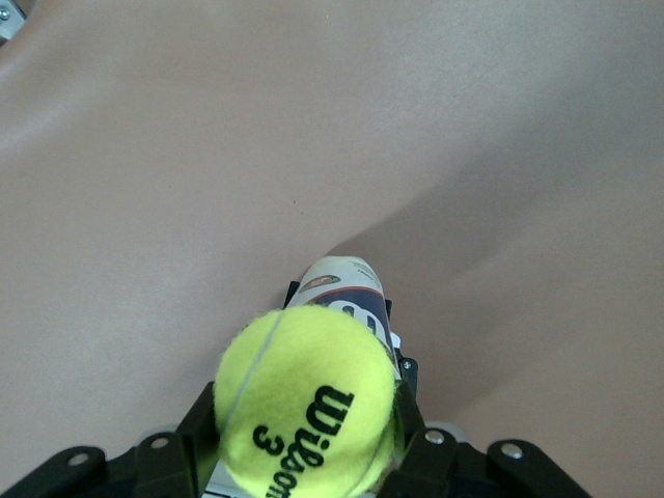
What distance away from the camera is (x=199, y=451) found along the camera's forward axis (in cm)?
12.1

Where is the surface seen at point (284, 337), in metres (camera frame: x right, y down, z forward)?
(-0.016, 0.027, 0.126)

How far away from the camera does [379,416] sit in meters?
0.122

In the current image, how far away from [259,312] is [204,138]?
173mm

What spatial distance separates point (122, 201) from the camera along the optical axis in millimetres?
383

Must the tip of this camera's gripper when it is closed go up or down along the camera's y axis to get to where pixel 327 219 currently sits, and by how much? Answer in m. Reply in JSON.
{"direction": "up", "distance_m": 0.089}

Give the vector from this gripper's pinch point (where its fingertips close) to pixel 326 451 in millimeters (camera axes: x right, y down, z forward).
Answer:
(8, -2, -48)

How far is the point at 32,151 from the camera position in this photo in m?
0.378

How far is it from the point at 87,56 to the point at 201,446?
15.03 inches

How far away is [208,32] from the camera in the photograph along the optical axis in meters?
0.352

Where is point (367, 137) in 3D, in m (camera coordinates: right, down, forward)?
(0.030, -0.102, 0.361)

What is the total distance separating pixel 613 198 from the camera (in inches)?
14.09

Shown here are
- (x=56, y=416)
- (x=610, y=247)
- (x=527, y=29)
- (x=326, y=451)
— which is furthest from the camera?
(x=56, y=416)

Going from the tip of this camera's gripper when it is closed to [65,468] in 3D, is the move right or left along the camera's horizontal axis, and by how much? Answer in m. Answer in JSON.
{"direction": "left", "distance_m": 0.056}

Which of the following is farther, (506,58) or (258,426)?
(506,58)

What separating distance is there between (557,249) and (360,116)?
21.8cm

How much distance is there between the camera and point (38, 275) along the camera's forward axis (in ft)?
1.311

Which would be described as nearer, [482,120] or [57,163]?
[482,120]

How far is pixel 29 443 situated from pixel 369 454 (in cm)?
49.0

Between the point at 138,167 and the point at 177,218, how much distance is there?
2.34 inches

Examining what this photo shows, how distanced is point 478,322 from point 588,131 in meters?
0.196

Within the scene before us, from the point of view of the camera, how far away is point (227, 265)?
0.388 m

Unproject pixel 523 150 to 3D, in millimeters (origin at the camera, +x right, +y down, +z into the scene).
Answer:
(168, -89, 355)

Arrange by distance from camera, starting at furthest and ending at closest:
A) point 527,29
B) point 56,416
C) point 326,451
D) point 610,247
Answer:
point 56,416 > point 610,247 > point 527,29 > point 326,451

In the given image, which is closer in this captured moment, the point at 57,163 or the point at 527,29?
the point at 527,29

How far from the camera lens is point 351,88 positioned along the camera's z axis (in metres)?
0.354

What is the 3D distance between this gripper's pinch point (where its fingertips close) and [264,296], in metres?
0.236
